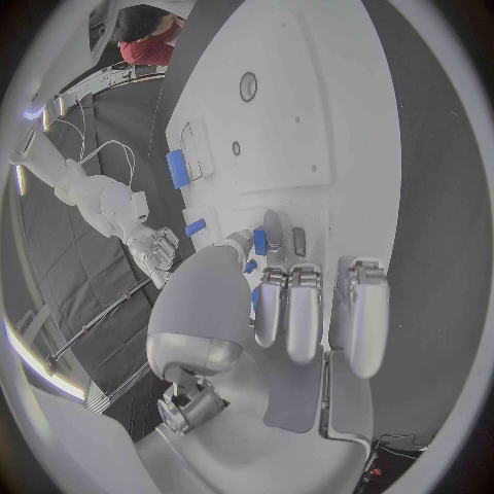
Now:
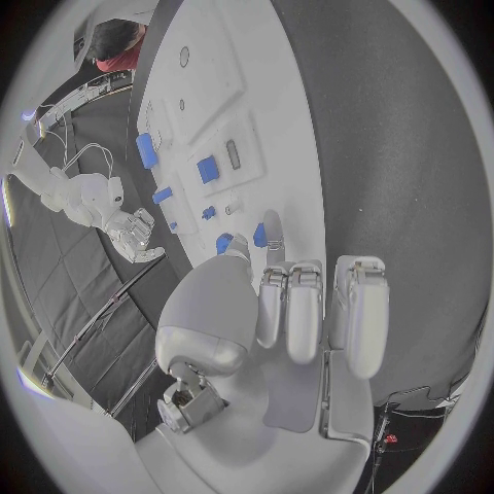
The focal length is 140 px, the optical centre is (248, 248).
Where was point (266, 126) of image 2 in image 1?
[345, 235]
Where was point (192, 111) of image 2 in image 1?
[251, 165]
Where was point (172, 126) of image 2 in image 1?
[215, 158]
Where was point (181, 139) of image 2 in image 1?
[226, 180]
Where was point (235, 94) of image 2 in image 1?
[321, 184]
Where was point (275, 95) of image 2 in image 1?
[366, 211]
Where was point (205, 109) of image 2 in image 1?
[272, 174]
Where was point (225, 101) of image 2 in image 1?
[305, 184]
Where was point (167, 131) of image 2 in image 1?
[208, 163]
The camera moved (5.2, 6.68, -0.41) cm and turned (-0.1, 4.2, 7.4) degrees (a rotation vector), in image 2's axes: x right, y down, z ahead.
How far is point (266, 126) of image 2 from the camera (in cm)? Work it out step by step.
Match in image 1: (345, 235)
Lens distortion: too large to triangulate
Depth by eye ~ 10.3 cm
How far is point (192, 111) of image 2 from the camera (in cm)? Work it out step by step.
Match in image 1: (251, 165)
Lens distortion: too large to triangulate
Depth by eye ~ 13.1 cm
